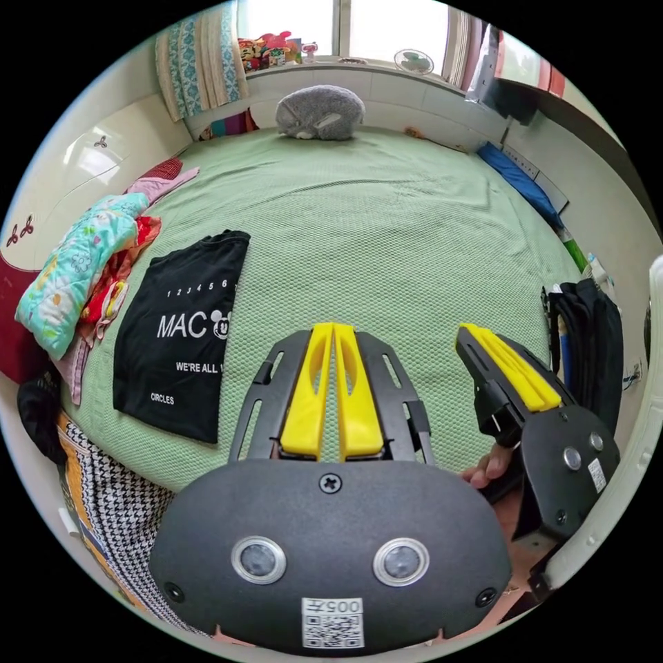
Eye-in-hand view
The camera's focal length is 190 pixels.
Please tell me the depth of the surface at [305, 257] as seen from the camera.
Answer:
34.9 centimeters or so.
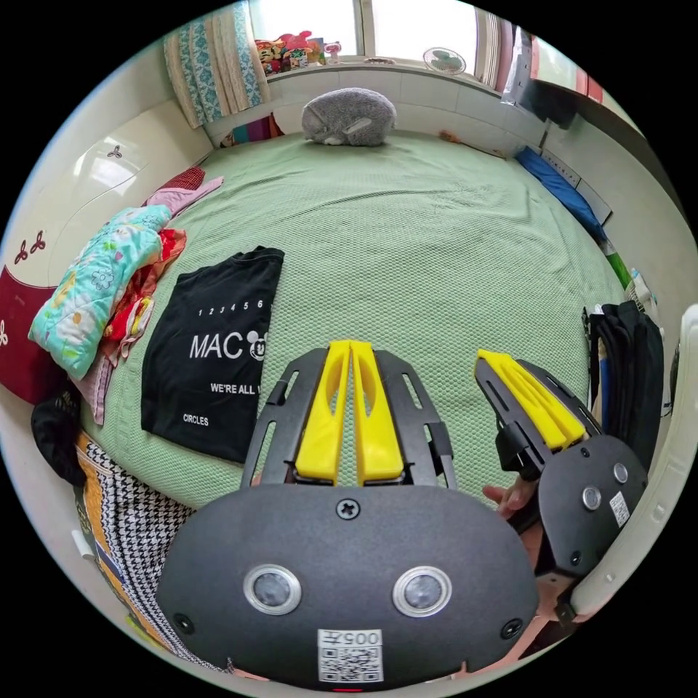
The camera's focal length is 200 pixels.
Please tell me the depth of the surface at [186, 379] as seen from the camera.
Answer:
30.0 centimeters or so.
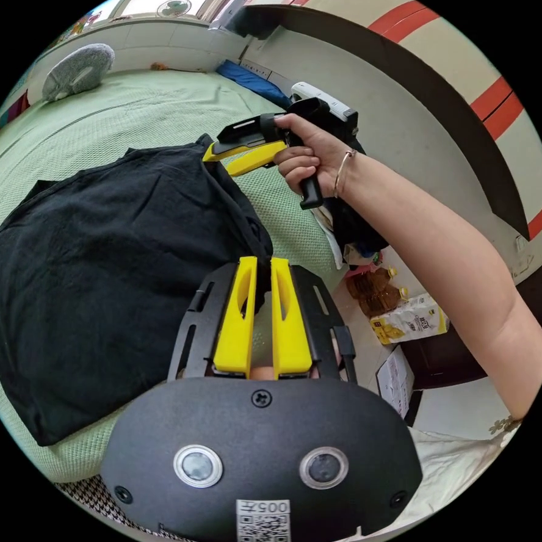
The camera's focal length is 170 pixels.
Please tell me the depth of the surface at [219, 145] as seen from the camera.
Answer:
18.8 centimeters or so.
